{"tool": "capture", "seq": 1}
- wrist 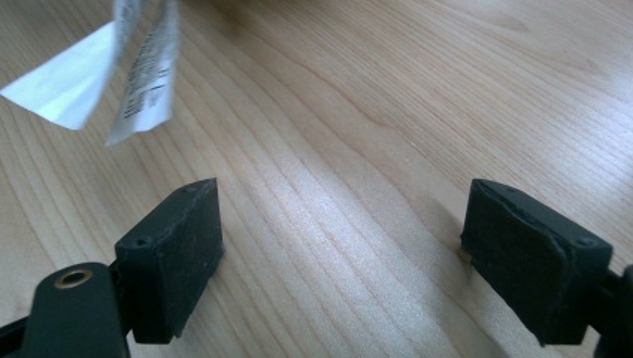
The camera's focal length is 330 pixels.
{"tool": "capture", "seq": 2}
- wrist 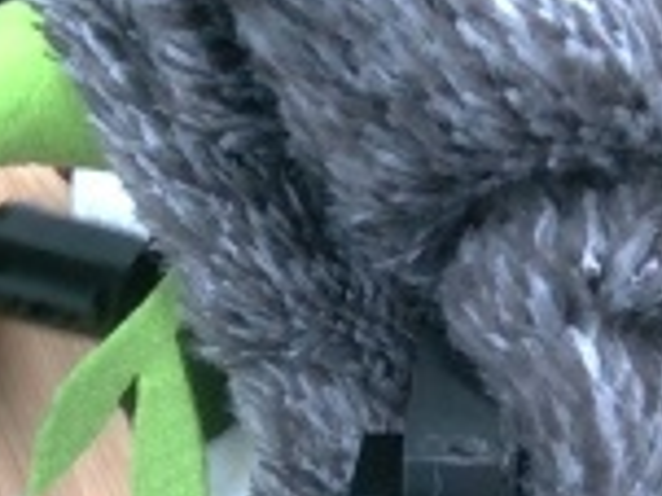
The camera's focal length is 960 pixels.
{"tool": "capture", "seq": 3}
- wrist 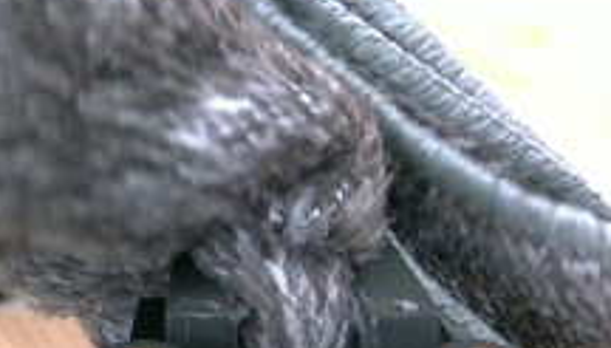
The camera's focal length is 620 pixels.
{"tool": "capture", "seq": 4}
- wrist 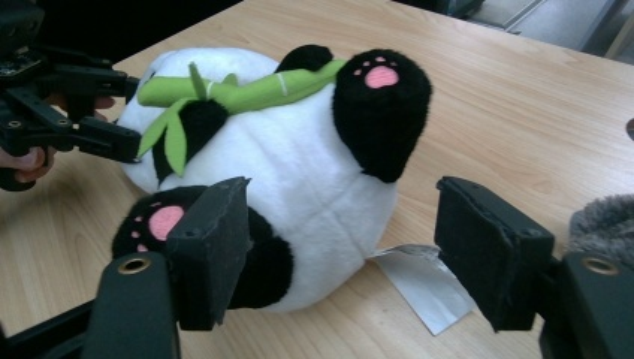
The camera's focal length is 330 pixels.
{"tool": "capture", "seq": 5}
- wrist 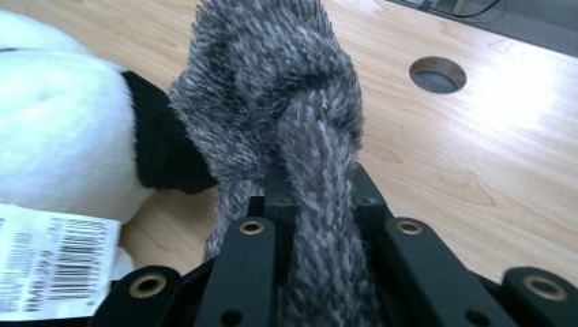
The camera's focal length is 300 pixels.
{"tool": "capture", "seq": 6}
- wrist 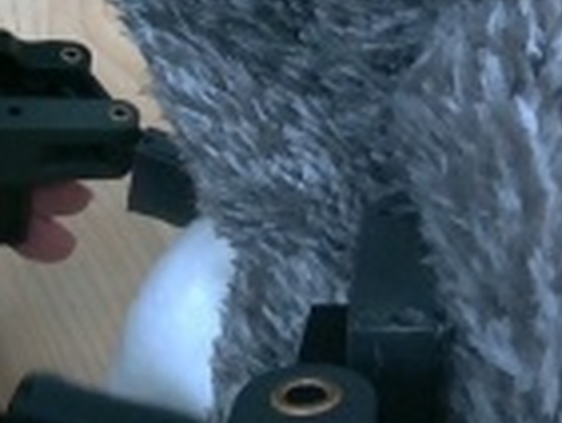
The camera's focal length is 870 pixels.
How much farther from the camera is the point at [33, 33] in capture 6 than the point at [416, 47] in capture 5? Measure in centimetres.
8.5 cm

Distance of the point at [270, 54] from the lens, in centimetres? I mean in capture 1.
~14.5 cm

